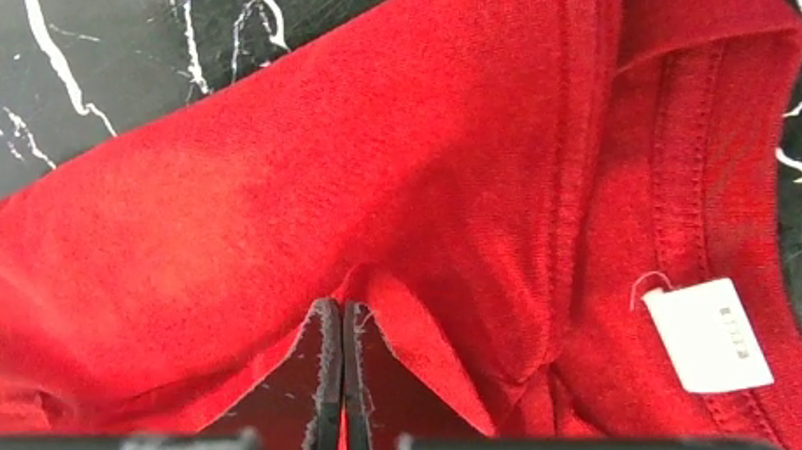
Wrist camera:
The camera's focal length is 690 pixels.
Left/right direction to push the small white tag to the red cloth at (543,128): left.
Along the image's vertical axis, the red cloth at (543,128) is displaced from the small white tag in this direction: up.
